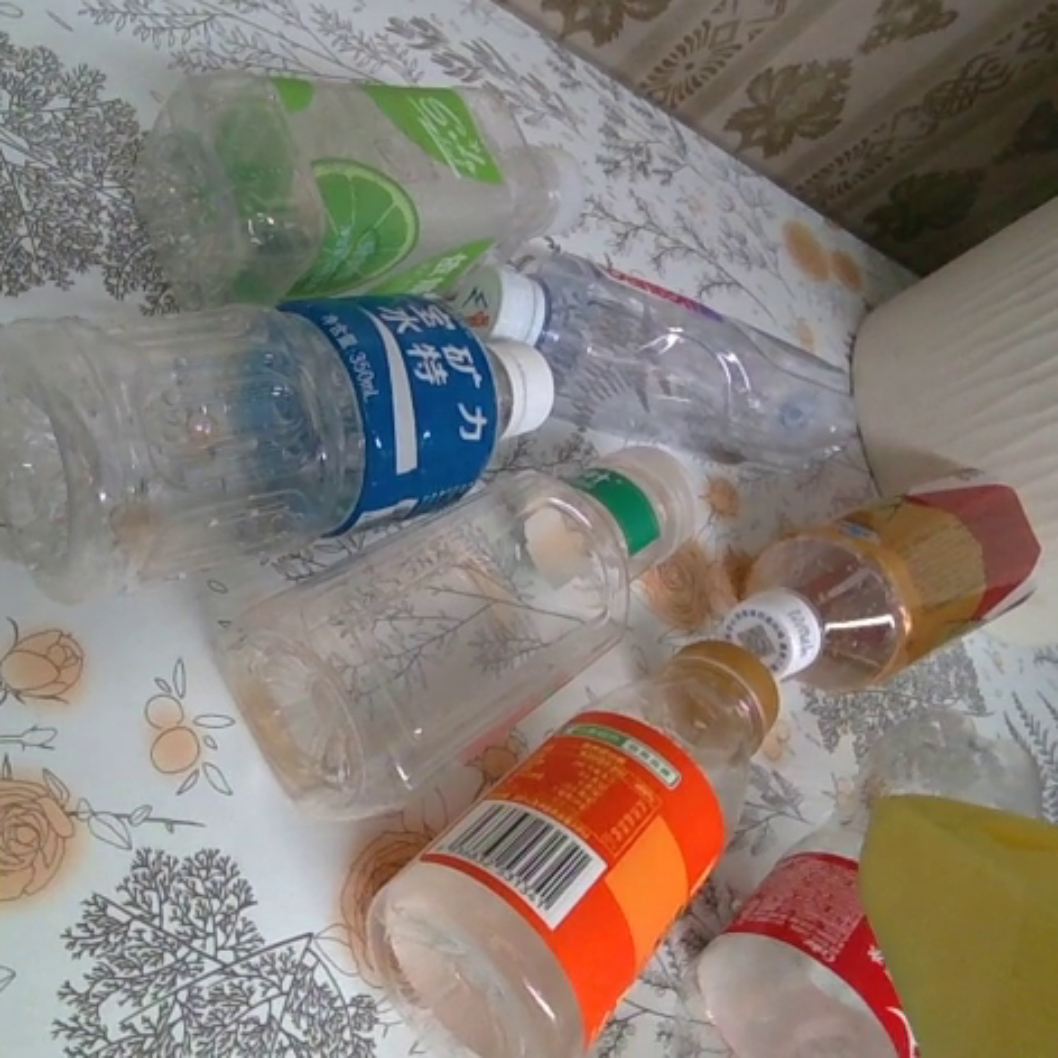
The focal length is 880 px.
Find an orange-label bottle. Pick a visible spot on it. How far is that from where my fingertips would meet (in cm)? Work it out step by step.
Where the fingertips would meet: at (425, 840), depth ~ 9.4 cm
Orange-label bottle: at (597, 839), depth ~ 20.8 cm
Ahead = object depth - fingertip depth = 20.8 - 9.4 = 11.4 cm
Right of the fingertips ~ 4.3 cm
Down from the fingertips ~ 4.2 cm
Total distance = sqrt(ahead**2 + right**2 + down**2) = sqrt(11.4**2 + 4.3**2 + 4.2**2) = 12.9 cm
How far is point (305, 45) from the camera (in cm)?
33.2
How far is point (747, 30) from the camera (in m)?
0.462
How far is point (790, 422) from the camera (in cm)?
34.6
